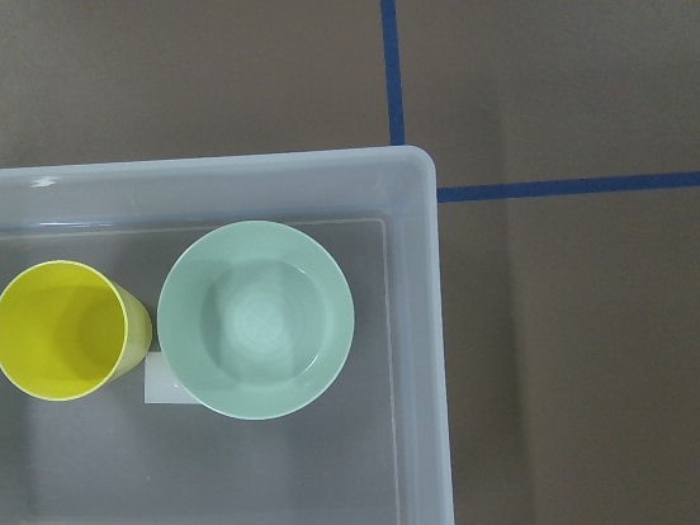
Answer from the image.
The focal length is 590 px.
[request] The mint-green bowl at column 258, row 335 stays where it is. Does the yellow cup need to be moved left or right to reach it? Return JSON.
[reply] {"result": "right"}
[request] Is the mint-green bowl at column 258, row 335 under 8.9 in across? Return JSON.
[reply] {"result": true}
